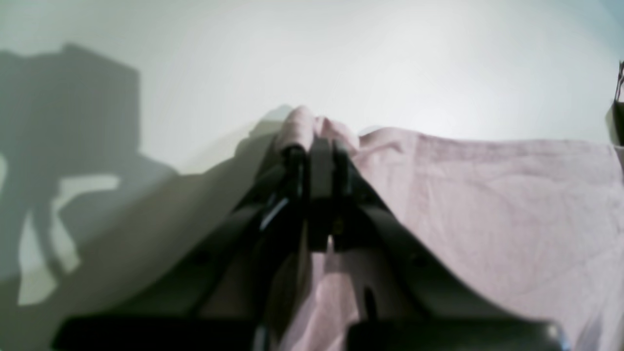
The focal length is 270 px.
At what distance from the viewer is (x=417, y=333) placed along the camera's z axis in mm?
39

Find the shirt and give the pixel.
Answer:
(488, 204)

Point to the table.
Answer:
[389, 58]
